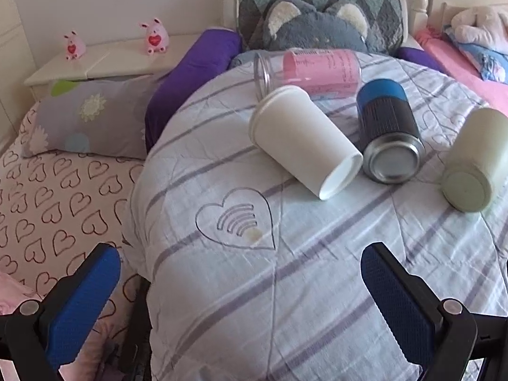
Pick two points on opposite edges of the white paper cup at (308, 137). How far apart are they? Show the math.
True size: about 6.0 cm
Edge pixels: (281, 165), (328, 118)
Size in pixels = sqrt((328 - 281)^2 + (165 - 118)^2) = 66 px
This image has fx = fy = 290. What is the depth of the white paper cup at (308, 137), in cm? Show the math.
Depth = focal length * true size / size in pixels = 290 * 6.0 / 66 = 26.4 cm
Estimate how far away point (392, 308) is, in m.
0.080
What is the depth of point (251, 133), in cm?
27.6
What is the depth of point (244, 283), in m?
0.201
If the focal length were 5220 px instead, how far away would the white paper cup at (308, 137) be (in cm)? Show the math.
Depth = focal length * true size / size in pixels = 5220 * 6.0 / 66 = 474.5 cm
